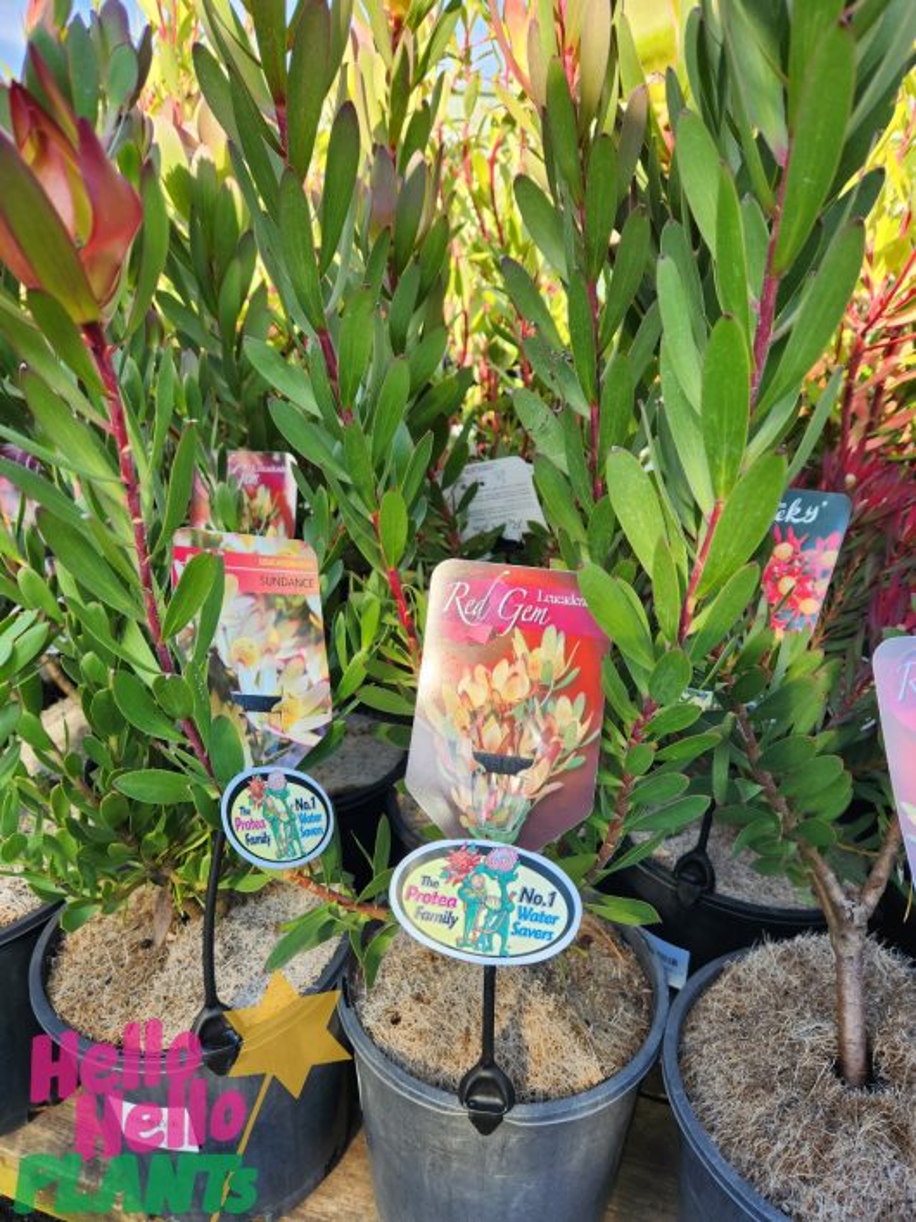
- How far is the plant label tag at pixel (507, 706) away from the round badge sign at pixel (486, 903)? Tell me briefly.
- ~88 millimeters
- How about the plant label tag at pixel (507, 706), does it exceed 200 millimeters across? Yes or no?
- No
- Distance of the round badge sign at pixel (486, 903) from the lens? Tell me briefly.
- About 486 millimeters from the camera.
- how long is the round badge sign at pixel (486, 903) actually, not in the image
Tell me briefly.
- 86 millimeters end to end.
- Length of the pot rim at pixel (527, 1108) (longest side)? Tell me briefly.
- Maybe 154 millimeters.
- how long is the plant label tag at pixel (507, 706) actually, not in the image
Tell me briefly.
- Maybe 124 millimeters.
